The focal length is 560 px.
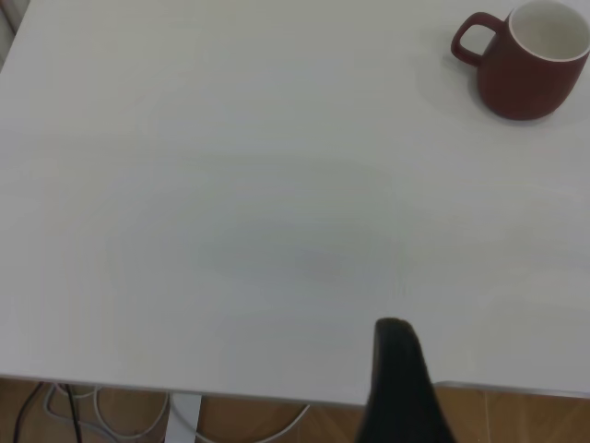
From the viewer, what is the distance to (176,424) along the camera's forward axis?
4.679ft

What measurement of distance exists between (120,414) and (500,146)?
1.236m

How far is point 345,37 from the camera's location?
0.623 metres

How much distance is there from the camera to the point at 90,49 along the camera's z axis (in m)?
0.597

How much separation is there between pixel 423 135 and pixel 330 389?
0.271m

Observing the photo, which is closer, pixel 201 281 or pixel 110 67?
pixel 201 281

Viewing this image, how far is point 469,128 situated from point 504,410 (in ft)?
3.632

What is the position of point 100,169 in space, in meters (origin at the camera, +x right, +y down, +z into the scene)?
(-0.188, -0.055, 0.534)

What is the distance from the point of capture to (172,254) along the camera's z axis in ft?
1.640

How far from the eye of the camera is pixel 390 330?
0.116 metres

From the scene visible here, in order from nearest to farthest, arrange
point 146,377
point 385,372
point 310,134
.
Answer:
point 385,372
point 146,377
point 310,134

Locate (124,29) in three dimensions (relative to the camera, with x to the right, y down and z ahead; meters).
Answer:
(-0.189, -0.213, 0.611)

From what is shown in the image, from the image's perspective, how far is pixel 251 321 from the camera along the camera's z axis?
476mm

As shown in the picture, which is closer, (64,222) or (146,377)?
(146,377)

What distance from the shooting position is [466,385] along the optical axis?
46.3 centimetres

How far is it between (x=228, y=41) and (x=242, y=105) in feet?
0.287

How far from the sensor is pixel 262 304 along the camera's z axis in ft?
1.586

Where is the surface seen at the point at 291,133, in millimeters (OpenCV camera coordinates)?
(-9, -95, 563)

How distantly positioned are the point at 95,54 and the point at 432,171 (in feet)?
1.205

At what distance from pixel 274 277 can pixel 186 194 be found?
117 millimetres

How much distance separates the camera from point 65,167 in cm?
53.3

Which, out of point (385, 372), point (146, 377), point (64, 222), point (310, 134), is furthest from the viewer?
point (310, 134)
